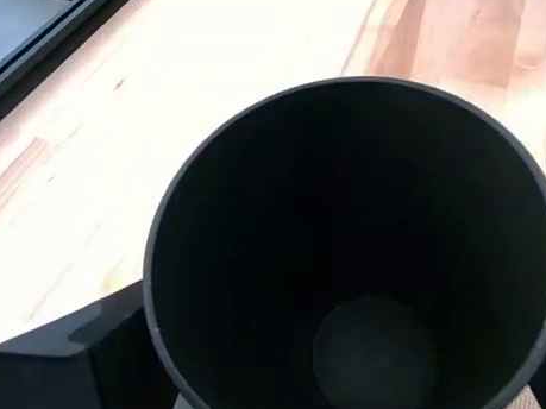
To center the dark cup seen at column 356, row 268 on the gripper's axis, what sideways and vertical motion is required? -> 0.2in to the right / 0.8in down
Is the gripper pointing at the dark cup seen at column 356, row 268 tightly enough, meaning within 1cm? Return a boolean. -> false
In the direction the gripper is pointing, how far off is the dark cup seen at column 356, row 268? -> approximately 1.5in
